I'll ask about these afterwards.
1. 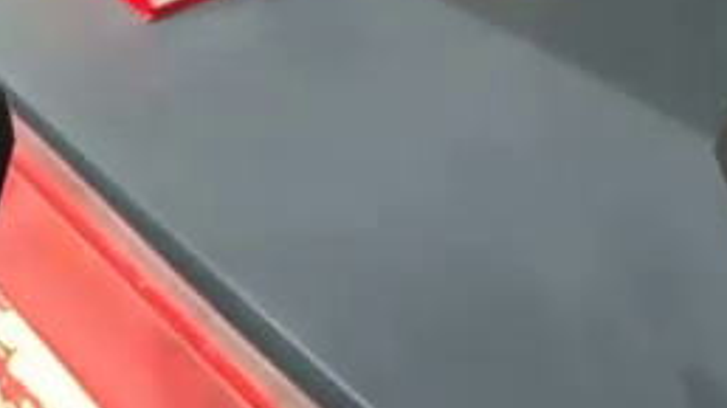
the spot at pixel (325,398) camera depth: 19 centimetres
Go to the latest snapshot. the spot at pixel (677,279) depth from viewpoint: 22 centimetres
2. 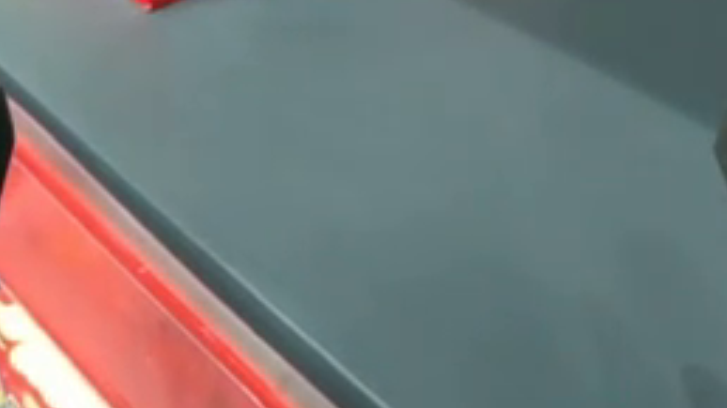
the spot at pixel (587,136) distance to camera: 26 centimetres
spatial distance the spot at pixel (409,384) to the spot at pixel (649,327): 6 centimetres
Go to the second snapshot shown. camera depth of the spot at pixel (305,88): 27 centimetres
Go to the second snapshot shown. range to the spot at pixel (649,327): 21 centimetres
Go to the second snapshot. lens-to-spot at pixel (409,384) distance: 19 centimetres
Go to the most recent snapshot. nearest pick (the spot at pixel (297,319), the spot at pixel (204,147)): The spot at pixel (297,319)
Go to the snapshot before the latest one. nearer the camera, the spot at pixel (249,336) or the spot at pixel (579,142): The spot at pixel (249,336)
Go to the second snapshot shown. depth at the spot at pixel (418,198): 24 centimetres
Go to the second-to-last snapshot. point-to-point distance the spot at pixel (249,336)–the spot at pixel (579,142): 11 centimetres
